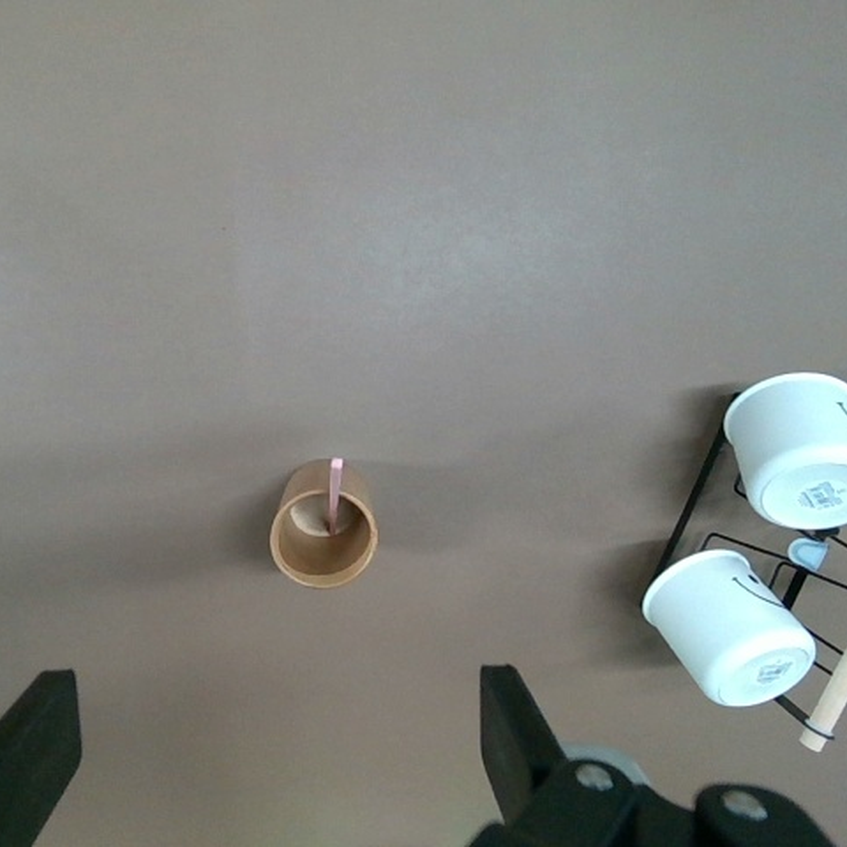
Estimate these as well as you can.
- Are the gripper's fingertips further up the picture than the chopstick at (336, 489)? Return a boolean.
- false
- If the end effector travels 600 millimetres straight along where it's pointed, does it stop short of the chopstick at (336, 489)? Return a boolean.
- false
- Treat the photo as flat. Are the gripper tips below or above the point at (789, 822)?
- above
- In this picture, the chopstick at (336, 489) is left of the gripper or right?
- right
